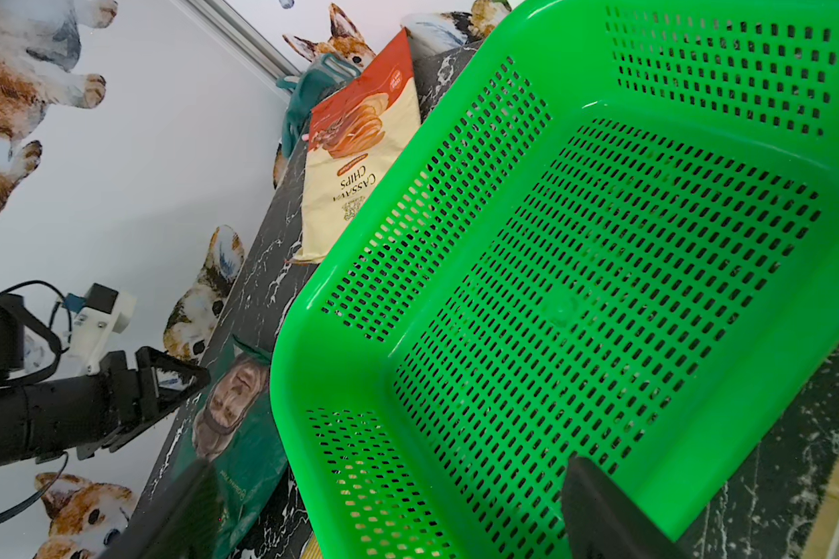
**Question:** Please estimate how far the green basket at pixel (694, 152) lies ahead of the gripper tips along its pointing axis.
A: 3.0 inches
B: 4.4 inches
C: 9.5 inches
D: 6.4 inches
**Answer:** C: 9.5 inches

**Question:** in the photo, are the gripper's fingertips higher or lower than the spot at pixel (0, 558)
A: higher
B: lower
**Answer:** A: higher

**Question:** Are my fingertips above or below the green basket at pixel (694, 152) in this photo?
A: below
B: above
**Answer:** A: below

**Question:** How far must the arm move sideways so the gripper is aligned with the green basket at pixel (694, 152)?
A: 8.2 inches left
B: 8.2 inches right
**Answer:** B: 8.2 inches right

